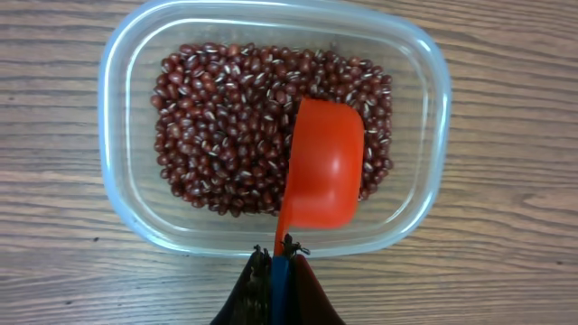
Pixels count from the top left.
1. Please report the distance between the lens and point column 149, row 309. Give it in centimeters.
21.3 centimeters.
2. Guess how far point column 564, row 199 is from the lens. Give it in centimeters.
24.8 centimeters.
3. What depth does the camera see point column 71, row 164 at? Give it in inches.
7.4 inches.
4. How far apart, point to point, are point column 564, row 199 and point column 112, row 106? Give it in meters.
0.338 meters.
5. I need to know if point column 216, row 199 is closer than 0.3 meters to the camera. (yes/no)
Yes.
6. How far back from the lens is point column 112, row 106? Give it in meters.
0.119 meters.
